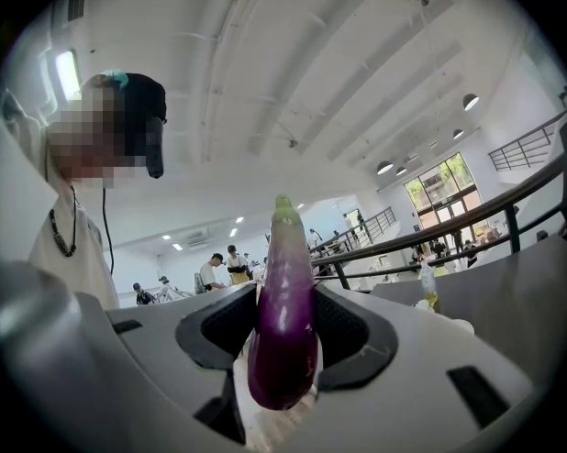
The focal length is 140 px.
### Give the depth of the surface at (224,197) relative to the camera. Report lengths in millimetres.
2581 millimetres.

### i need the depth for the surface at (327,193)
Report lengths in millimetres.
4065 millimetres.

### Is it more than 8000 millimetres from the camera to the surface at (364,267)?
No.

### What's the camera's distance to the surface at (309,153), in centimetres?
396.3 centimetres.

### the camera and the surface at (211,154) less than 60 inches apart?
No.

